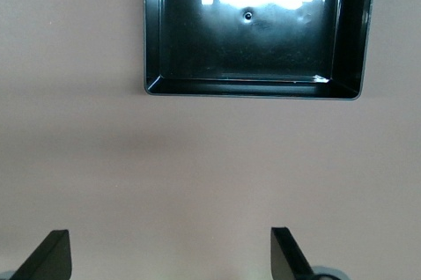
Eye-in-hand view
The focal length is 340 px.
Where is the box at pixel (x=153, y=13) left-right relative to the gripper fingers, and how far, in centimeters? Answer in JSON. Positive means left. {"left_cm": 4.9}
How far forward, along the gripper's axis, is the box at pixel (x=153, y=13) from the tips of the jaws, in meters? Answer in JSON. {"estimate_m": 0.408}
